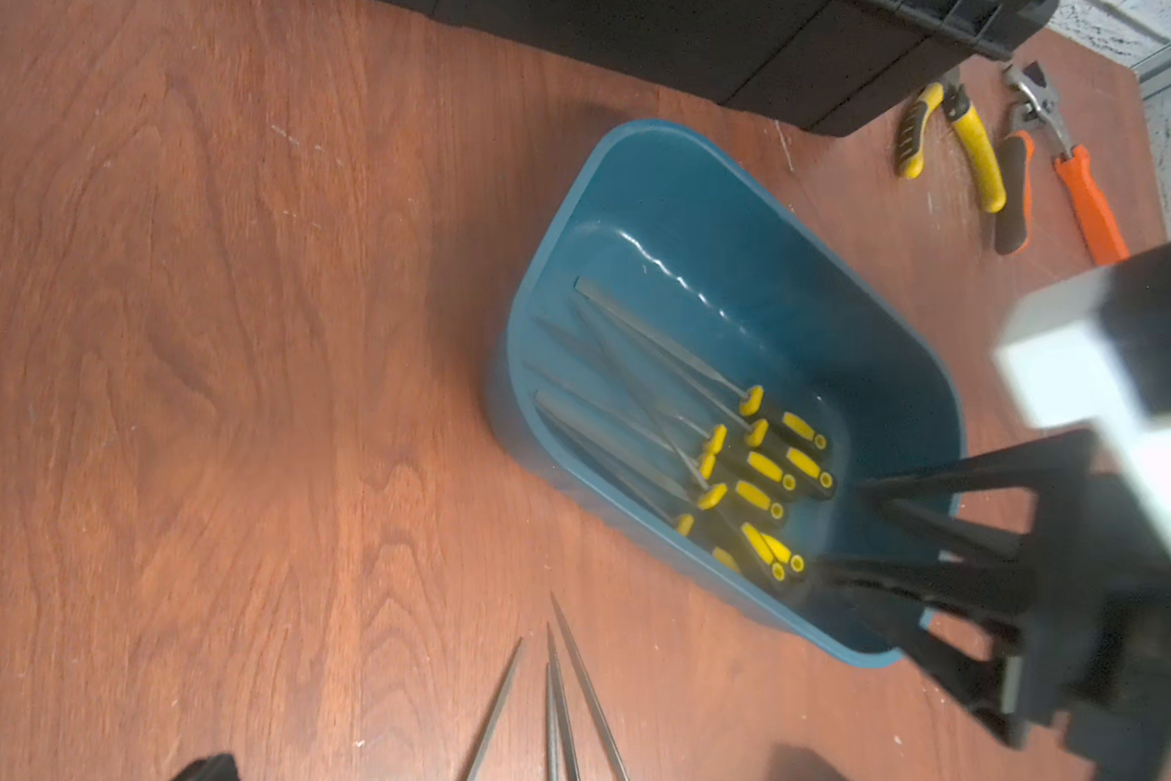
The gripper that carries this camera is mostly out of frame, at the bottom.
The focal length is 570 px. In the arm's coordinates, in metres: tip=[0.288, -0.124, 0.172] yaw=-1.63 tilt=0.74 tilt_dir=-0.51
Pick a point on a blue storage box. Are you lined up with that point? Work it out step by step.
Blue storage box: pixel (669, 227)
Spot straight below the gripper: (373, 638)
Gap right in the picture ~ 0.145 m
Gap up in the picture ~ 0.192 m
Picture right, in the arm's axes = (cos(yaw), sin(yaw)) = (cos(-1.63), sin(-1.63)) = (-0.059, -0.998)
Picture up, in the arm's axes = (-sin(yaw), cos(yaw)) = (0.998, -0.059)
Move = gap right * picture right + gap up * picture up = 0.145 * (-0.059, -0.998) + 0.192 * (0.998, -0.059) = (0.183, -0.156) m
Target = tip + move = (0.288, -0.124) + (0.183, -0.156) = (0.471, -0.280) m
Length of the move = sqrt(0.183**2 + (-0.156)**2) = 0.240 m
Lined up (within 0.02 m)? 0.240 >= 0.02, so no
